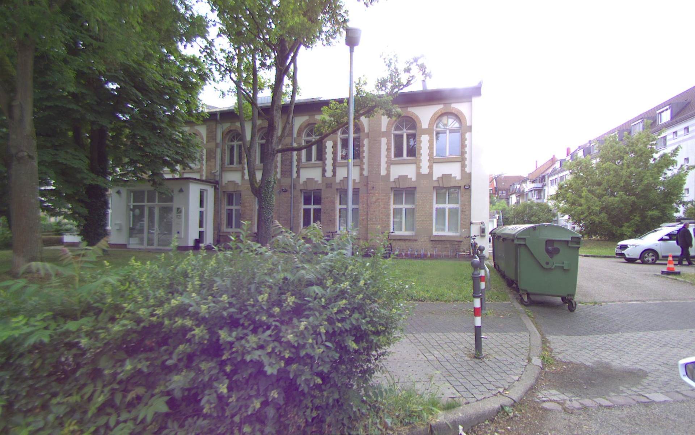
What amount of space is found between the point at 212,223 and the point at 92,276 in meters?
13.4

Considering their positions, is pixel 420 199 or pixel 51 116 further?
pixel 420 199

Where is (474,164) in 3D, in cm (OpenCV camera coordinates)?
(578, -248, 1661)

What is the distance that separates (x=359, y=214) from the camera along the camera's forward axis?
60.2 feet

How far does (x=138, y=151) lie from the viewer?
12969 mm

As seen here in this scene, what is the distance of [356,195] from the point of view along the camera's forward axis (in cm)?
1873

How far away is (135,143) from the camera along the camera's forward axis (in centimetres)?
1303

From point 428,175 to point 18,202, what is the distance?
14.7 m

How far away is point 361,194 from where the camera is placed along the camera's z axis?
60.2 ft

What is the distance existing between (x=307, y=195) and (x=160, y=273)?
47.7 ft

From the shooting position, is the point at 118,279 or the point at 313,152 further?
the point at 313,152

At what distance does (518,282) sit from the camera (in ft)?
21.2

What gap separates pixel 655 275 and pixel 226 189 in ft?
64.7

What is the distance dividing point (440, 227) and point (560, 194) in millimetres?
17921

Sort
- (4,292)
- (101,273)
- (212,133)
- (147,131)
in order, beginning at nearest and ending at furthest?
1. (4,292)
2. (101,273)
3. (147,131)
4. (212,133)

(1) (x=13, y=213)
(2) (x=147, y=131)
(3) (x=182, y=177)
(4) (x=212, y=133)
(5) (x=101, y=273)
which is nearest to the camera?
(1) (x=13, y=213)

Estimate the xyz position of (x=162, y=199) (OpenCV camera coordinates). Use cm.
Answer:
(-1166, -122, 2214)

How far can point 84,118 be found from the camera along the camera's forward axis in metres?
13.8

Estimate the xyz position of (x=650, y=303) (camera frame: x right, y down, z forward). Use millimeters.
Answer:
(5515, 1465, 6550)

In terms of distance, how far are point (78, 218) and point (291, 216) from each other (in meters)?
9.51

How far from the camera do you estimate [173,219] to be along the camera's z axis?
63.3 ft

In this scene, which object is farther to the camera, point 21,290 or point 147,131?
point 147,131

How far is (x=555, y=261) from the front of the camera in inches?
243
